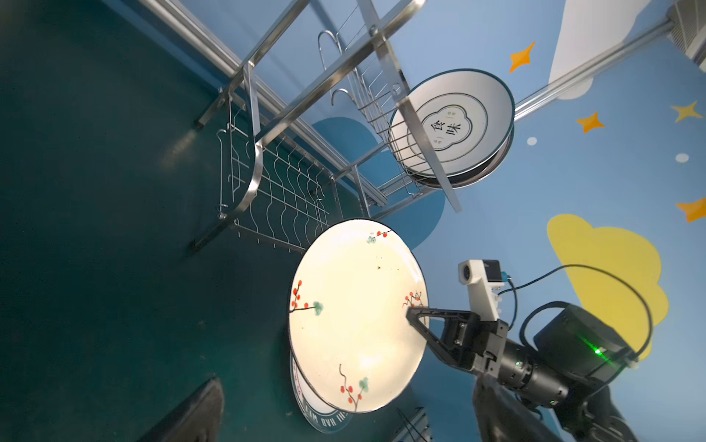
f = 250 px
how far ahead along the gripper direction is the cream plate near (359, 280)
16.8 centimeters
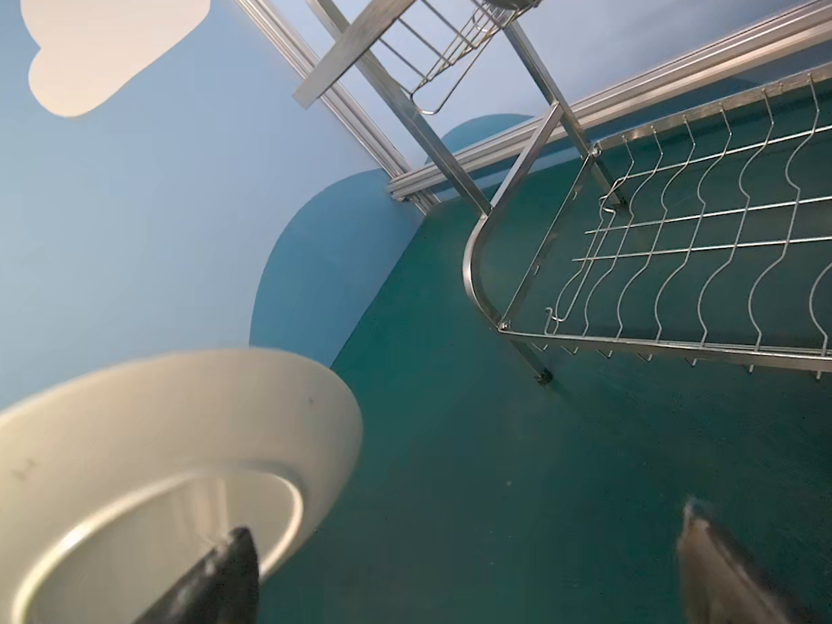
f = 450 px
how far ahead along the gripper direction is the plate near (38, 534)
4.9 centimeters
